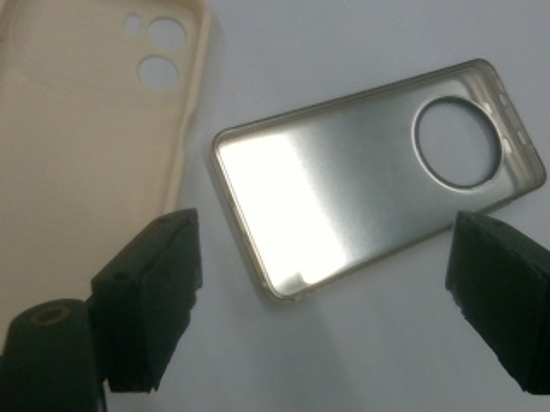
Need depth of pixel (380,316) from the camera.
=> roughly 17.0 centimetres
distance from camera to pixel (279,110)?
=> roughly 18.1 centimetres
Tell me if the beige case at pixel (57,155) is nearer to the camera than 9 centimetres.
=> no
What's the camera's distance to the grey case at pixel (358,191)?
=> roughly 18.1 centimetres
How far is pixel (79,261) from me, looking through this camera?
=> roughly 14.7 centimetres
